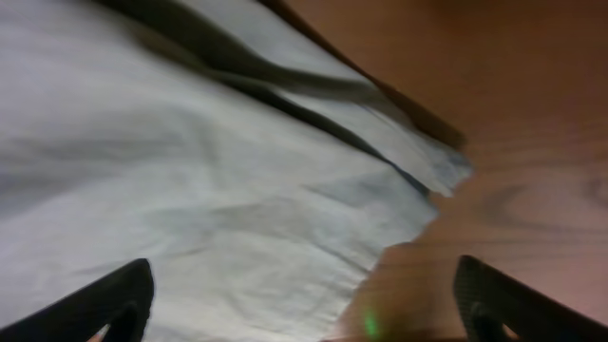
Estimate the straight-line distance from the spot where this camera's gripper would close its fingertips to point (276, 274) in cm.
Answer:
16.1

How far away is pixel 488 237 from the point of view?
24.3 cm

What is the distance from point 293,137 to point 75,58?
0.401 ft

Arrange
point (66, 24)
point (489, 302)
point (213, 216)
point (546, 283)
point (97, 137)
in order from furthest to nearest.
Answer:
point (546, 283), point (213, 216), point (97, 137), point (66, 24), point (489, 302)

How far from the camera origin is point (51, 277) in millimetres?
227

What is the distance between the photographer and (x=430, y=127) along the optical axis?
7.61 inches

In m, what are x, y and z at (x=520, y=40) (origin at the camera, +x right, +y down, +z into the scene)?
(0.122, -0.072, 0.171)

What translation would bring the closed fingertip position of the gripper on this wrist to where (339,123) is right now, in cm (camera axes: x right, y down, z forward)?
(2.3, -6.3, 9.2)

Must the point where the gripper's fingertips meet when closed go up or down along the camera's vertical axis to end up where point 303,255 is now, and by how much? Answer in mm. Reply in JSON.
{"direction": "down", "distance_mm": 31}

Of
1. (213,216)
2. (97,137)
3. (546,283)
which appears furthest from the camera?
(546,283)

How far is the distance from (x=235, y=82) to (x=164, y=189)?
0.087 m

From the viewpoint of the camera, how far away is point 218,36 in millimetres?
159

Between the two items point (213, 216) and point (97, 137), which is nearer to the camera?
point (97, 137)

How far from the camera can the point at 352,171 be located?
0.205 m

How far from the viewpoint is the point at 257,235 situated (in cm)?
22.6

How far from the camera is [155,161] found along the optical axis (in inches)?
7.53

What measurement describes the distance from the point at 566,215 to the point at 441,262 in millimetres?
101

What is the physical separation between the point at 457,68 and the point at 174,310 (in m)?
0.277

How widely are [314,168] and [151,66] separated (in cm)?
11.1

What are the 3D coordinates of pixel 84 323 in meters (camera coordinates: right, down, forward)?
(-0.049, 0.035, 0.069)

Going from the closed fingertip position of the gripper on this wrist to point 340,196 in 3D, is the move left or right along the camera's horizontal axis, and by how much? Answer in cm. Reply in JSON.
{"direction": "right", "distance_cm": 2.7}

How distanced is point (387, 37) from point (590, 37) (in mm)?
117

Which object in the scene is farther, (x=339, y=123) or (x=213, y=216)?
(x=213, y=216)

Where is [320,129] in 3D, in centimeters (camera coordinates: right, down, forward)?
(1.2, -2.4, 18.8)

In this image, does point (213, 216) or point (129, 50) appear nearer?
point (129, 50)

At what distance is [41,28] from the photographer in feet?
0.494

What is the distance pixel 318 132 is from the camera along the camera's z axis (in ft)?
0.621
